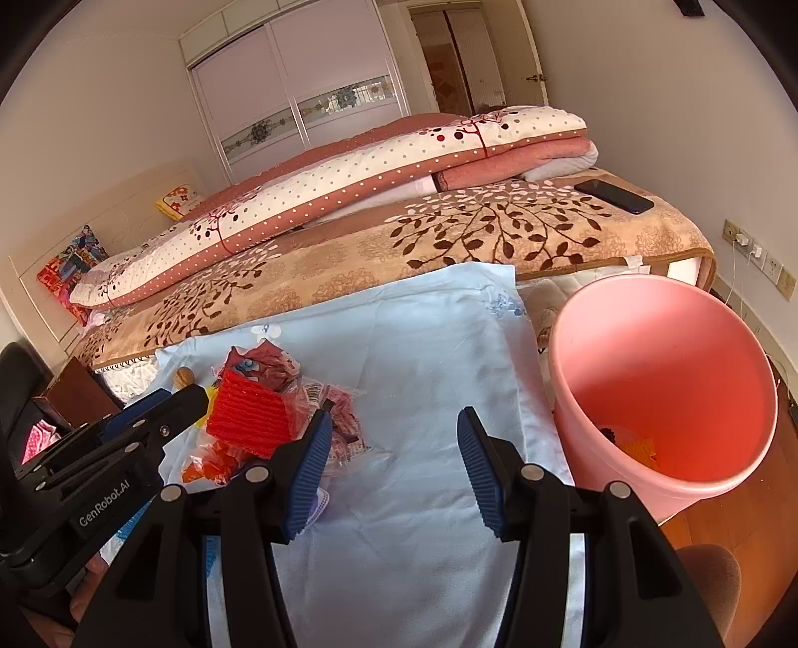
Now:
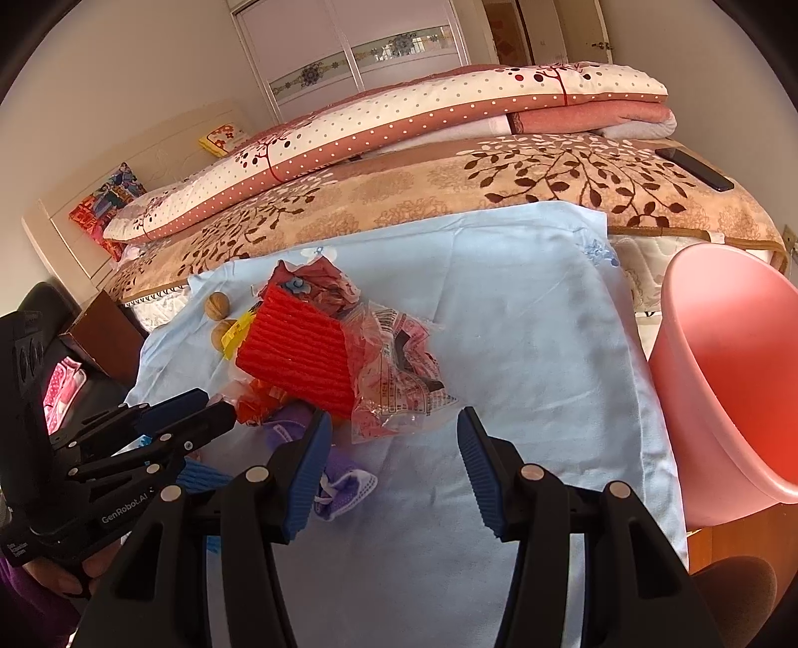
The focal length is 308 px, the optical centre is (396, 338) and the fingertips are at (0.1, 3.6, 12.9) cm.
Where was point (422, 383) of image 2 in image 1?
[341, 438]
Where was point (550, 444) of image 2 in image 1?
[450, 476]
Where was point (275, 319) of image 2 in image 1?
[232, 396]
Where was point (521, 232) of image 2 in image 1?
[433, 297]
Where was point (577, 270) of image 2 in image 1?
[479, 327]
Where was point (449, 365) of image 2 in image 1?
[368, 421]
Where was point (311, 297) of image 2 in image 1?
[260, 373]
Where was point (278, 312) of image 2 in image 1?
[234, 390]
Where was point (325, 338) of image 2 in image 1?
[271, 408]
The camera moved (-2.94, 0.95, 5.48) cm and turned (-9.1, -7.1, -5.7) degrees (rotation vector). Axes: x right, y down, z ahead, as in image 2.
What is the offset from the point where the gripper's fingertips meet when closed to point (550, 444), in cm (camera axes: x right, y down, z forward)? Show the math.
Same point in image 1: (450, 476)
Lens distortion: too large to triangulate
Depth by eye ≈ 14.3 cm
Right of the camera ≈ 8.3 cm
Down from the camera ≈ 5.7 cm
Offset = (right, down, depth) - fingertips = (8.3, 5.7, 14.3) - (0.1, 3.6, 12.9) = (8.2, 2.1, 1.4) cm
Would closing now pinch that exact spot? no
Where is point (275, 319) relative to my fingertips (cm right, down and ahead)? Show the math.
Same point in image 1: (232, 396)
Lens distortion: too large to triangulate
Depth by eye ≈ 16.5 cm
Right of the camera ≈ -6.9 cm
Down from the camera ≈ -1.1 cm
Offset = (right, down, depth) - fingertips = (-6.9, -1.1, 16.5) - (0.1, 3.6, 12.9) = (-7.0, -4.7, 3.6) cm
Would closing now pinch that exact spot? no
